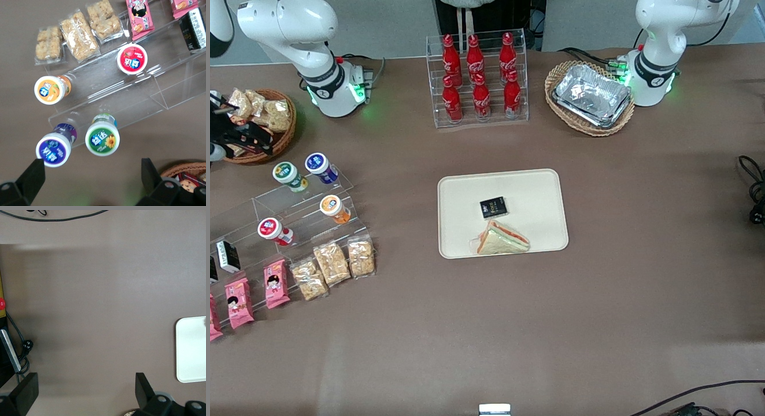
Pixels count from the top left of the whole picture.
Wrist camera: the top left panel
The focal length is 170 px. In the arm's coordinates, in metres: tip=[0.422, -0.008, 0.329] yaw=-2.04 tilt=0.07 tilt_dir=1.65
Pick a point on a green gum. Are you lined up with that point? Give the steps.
Green gum: pixel (102, 138)
Going straight down, the gripper lands at: (103, 125)
Gap right in the picture ≈ -0.001 m
Gap up in the picture ≈ -0.020 m
Picture right, in the arm's axes = (cos(yaw), sin(yaw)) = (cos(-2.04), sin(-2.04)) = (-0.452, -0.892)
Picture up, in the arm's axes = (-sin(yaw), cos(yaw)) = (0.892, -0.452)
Move = gap right × picture right + gap up × picture up = -0.001 × (-0.452, -0.892) + (-0.020) × (0.892, -0.452) = (-0.017, 0.010) m
Goal = tip + move = (0.422, -0.008) + (-0.017, 0.010) = (0.405, 0.002) m
Length of the move = √((-0.017)² + 0.010²) = 0.01972 m
Lined up (within 0.02 m)? 0.01972 < 0.02, so yes
